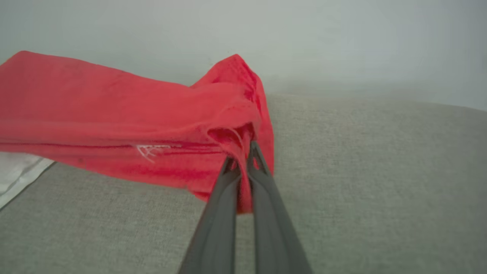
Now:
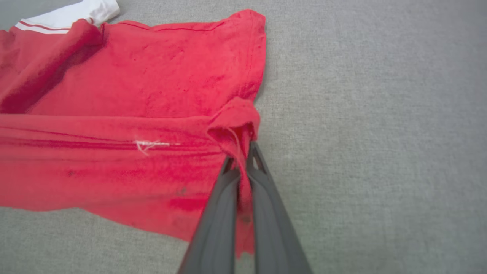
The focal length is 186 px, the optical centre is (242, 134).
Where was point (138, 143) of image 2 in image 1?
moved
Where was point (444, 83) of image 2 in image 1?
out of view
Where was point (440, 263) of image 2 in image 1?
out of view
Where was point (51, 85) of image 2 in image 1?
out of view
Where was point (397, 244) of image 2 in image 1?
out of view
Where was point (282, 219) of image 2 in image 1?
on the gripper
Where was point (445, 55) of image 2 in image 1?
out of view
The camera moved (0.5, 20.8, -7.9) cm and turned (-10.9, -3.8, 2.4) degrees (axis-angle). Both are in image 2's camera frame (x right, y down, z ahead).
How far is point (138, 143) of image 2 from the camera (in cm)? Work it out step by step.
Same point in image 1: it moved, so can't triangulate
Depth by eye ≈ 16.3 cm
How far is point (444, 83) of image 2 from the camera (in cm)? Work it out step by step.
Same point in image 1: out of view, so can't triangulate
Depth by eye ≈ 16.9 cm
